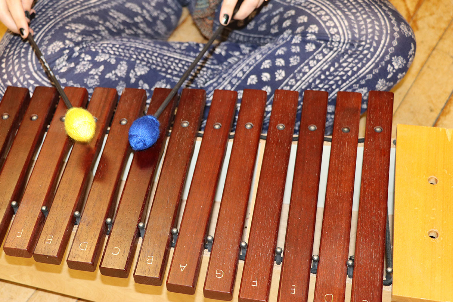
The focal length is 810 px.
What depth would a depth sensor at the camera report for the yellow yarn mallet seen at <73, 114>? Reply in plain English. The camera is 1038 millimeters from the yellow yarn mallet seen at <73, 114>.
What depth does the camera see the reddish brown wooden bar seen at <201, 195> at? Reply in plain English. The camera is 1023 millimeters from the reddish brown wooden bar seen at <201, 195>.
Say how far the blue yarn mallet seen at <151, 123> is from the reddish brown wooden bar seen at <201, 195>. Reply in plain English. About 111 millimeters apart.
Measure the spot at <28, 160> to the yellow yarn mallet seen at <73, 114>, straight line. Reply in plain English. Approximately 98 millimeters.
